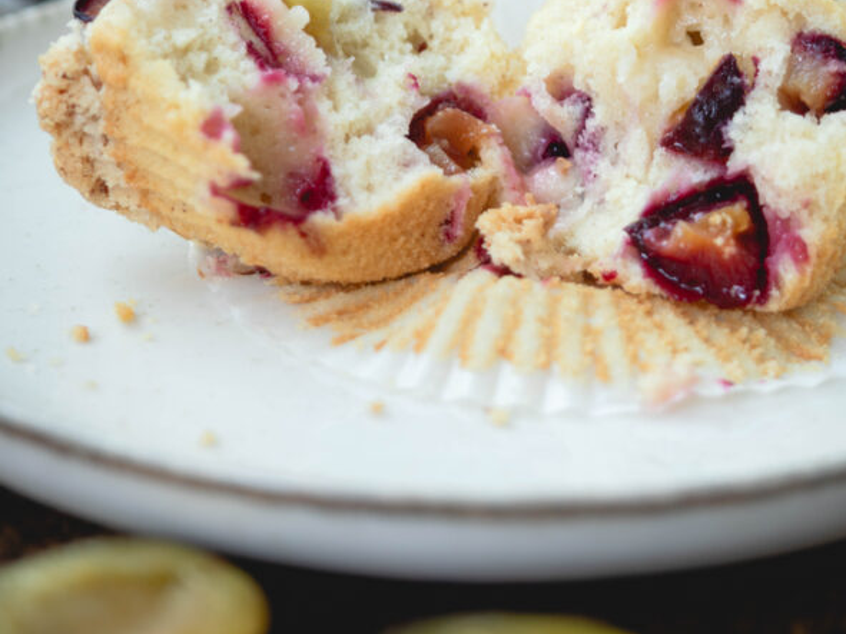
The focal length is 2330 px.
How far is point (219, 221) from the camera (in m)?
0.336
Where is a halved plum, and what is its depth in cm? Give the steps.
Position in the image: (707, 245)
Edges: (624, 231), (767, 254)
Apparent span = sqrt((767 - 624)^2 + (254 - 231)^2) = 145 px
Real span: about 2.1 cm
Depth = focal length * real span / apparent span = 2330 * 2.1 / 145 = 33.7 cm
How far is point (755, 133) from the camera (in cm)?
34.3
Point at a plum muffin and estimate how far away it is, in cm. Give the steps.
Position in the image: (284, 105)
Edges: (46, 66), (503, 145)
Apparent span = sqrt((503 - 46)^2 + (145 - 66)^2) = 464 px
Real span: about 6.9 cm
Depth = focal length * real span / apparent span = 2330 * 6.9 / 464 = 34.6 cm
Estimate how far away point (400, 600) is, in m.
0.305
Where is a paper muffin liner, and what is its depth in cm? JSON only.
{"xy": [601, 329], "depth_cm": 33.0}
